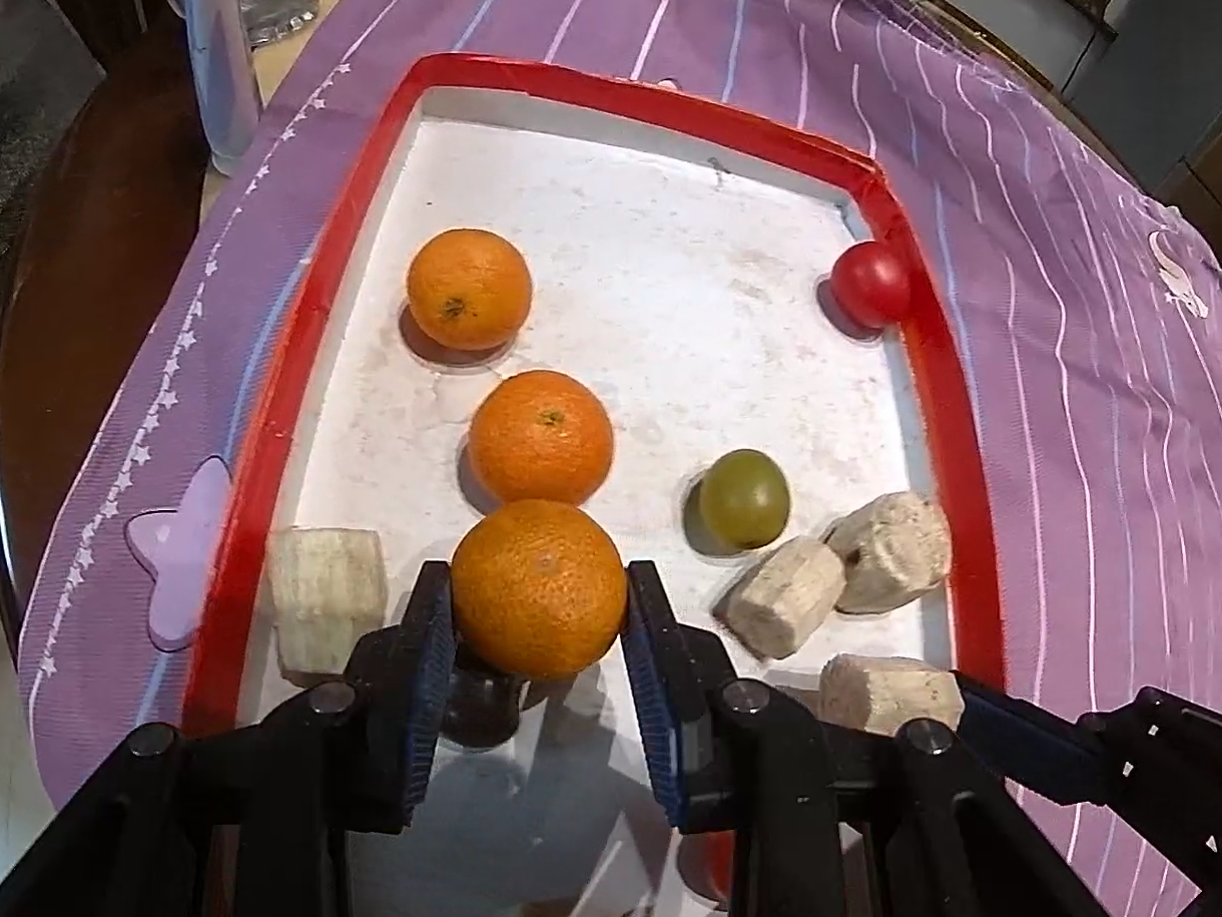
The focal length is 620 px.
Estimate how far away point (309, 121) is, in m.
0.219
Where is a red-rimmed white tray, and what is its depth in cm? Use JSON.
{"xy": [679, 230], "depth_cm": 21.8}
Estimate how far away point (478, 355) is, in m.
0.181
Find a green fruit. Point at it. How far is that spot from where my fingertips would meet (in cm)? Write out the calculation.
Where the fingertips would meet: pixel (538, 578), depth ≈ 13.1 cm
Green fruit: pixel (745, 501), depth ≈ 14.9 cm
Ahead = object depth − fingertip depth = 14.9 − 13.1 = 1.8 cm
Right of the fingertips ≈ 5.3 cm
Down from the fingertips ≈ -1.4 cm
Straight-line distance = √(ahead² + right² + down²) = √(1.8² + 5.3² + (-1.4)²) = 5.8 cm
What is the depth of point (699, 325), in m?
0.199
